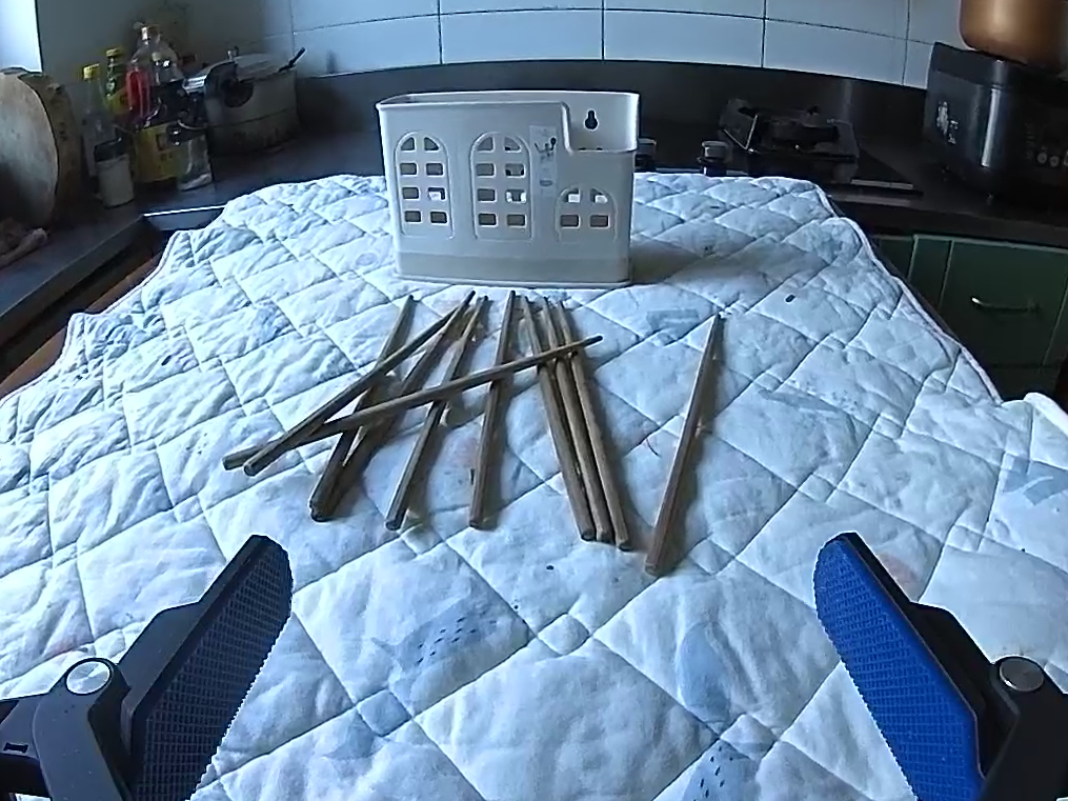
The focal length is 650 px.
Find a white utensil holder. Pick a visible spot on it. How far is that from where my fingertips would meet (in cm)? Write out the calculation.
Where the fingertips would meet: pixel (552, 538), depth ≈ 12.9 cm
White utensil holder: pixel (510, 186), depth ≈ 46.5 cm
Forward = object depth − fingertip depth = 46.5 − 12.9 = 33.6 cm
Right of the fingertips ≈ -2.7 cm
Down from the fingertips ≈ -16.4 cm
Distance = √(forward² + right² + down²) = √(33.6² + (-2.7)² + (-16.4)²) = 37.5 cm
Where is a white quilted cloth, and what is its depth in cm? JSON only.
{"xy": [510, 757], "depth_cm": 18.7}
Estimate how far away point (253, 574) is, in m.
0.091
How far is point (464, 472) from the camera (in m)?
0.316
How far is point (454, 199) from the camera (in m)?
0.479
